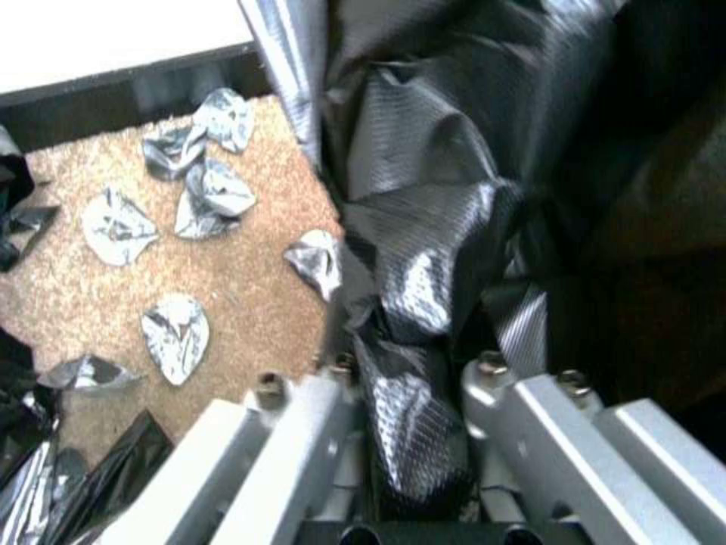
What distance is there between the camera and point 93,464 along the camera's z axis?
290mm

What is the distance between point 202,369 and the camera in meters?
0.325

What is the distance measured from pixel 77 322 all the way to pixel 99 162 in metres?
0.123

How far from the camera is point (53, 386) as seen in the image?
297 millimetres

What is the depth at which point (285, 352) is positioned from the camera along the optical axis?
343 millimetres

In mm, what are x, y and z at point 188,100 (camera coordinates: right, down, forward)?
(-184, -137, 382)

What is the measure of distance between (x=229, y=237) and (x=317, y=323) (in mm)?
107

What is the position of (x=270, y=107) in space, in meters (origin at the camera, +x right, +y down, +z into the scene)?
(-0.106, -0.139, 0.409)

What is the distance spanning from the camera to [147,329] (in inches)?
12.80

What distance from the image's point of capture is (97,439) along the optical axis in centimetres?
29.6

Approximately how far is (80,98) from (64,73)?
2.2 cm

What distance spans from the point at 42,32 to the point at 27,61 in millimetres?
28

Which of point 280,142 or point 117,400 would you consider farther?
point 280,142

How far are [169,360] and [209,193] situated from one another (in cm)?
12.4

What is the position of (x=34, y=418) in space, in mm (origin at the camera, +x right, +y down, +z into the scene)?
(-243, 77, 269)

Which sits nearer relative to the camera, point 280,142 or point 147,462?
point 147,462

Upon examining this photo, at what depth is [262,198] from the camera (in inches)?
14.94

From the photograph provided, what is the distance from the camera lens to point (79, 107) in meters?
0.347

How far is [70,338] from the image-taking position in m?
0.315

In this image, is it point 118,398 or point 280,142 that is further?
point 280,142

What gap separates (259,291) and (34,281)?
19.2cm
